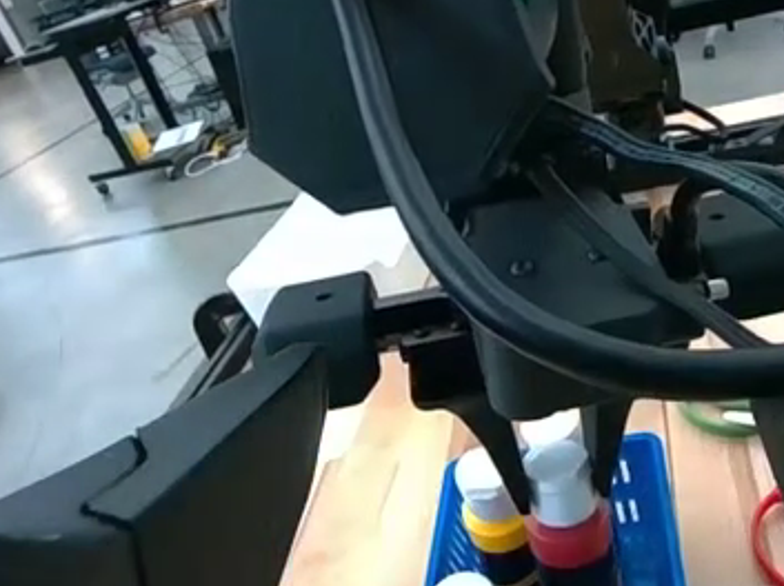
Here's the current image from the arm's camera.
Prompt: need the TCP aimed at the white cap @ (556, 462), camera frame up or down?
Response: down

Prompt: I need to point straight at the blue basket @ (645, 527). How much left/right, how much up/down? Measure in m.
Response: 0.073 to the right, then 0.200 down

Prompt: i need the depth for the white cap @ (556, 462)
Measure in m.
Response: 0.278

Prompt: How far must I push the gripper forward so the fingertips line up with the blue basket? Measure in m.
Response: 0.194

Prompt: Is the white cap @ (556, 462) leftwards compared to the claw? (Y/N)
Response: N.

